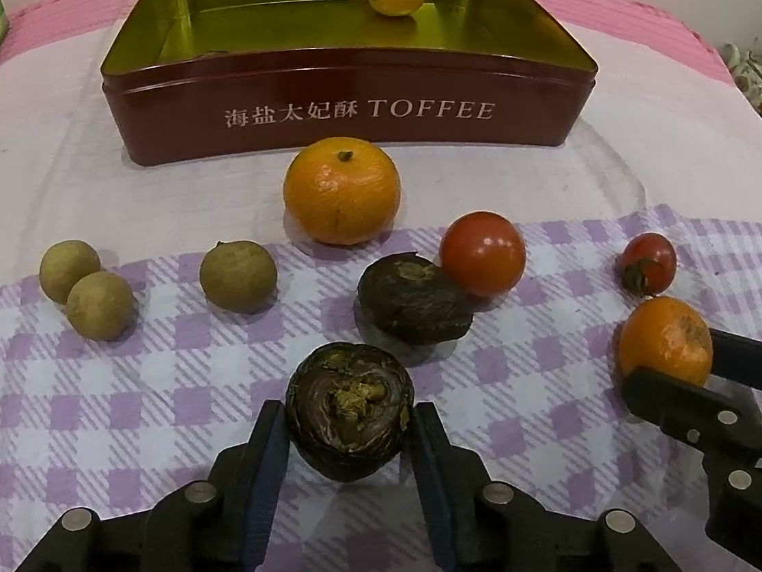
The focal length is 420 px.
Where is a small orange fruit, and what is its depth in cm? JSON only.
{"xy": [343, 187], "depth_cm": 13.4}
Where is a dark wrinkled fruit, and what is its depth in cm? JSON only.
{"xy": [350, 394], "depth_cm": 11.1}
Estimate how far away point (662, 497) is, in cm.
11.9
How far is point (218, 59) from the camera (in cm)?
13.3
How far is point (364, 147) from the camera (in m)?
0.140
